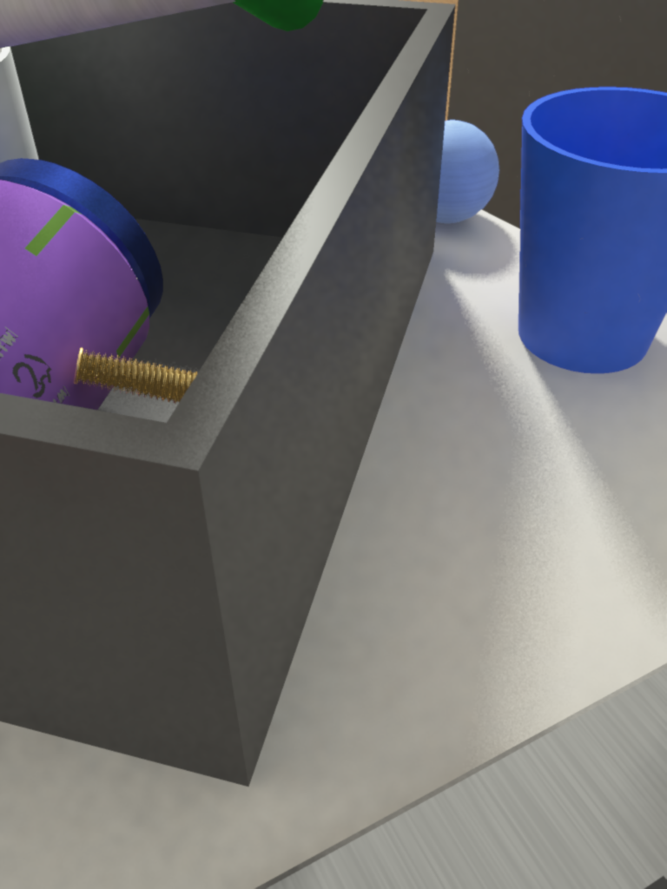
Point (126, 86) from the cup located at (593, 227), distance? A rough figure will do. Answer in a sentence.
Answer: The real-world distance between point (126, 86) and the cup located at (593, 227) is approximately 246 millimetres.
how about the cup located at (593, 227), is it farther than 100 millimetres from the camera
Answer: Yes
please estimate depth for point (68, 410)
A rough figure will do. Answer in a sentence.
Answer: The camera is separated from point (68, 410) by 153 millimetres.
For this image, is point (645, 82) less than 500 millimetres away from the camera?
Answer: No
